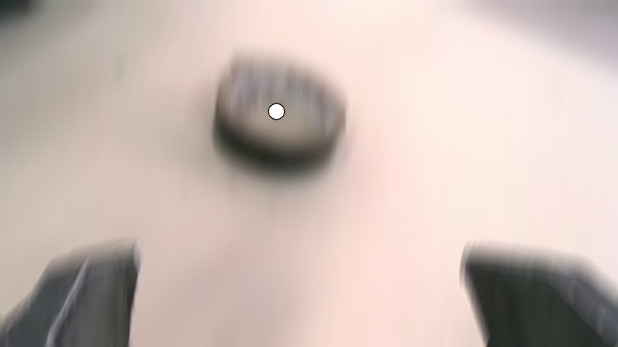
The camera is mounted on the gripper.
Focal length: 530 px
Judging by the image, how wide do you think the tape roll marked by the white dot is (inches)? approximately 2.0 in
